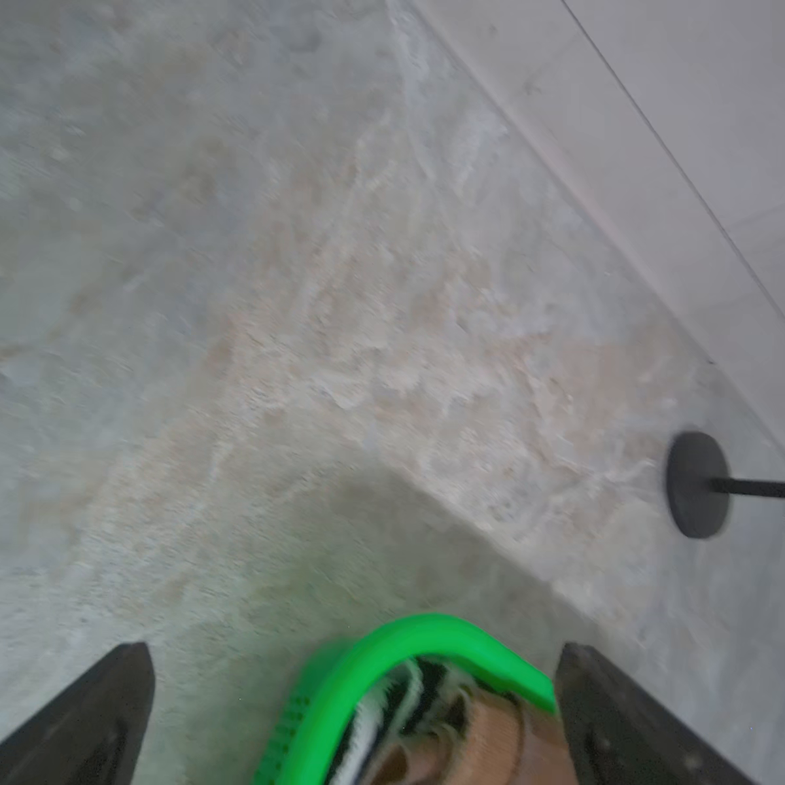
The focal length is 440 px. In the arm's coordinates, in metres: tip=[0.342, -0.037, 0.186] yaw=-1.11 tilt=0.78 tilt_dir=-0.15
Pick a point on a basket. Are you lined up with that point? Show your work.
Basket: at (345, 666)
Spot straight below the gripper: (211, 540)
Offset right in the image ≈ 0.054 m
Offset up in the image ≈ -0.051 m
Image right, in the arm's axes = (cos(yaw), sin(yaw)) = (cos(-1.11), sin(-1.11)) = (0.445, -0.896)
Image up, in the arm's axes = (-sin(yaw), cos(yaw)) = (0.896, 0.445)
Move = offset right · image right + offset up · image up = 0.054 · (0.445, -0.896) + (-0.051) · (0.896, 0.445) = (-0.022, -0.071) m
Target = tip + move = (0.342, -0.037) + (-0.022, -0.071) = (0.320, -0.108) m
Distance to move = √((-0.022)² + (-0.071)²) = 0.074 m
Lined up (within 0.02 m)? 0.074 ≥ 0.02, so no
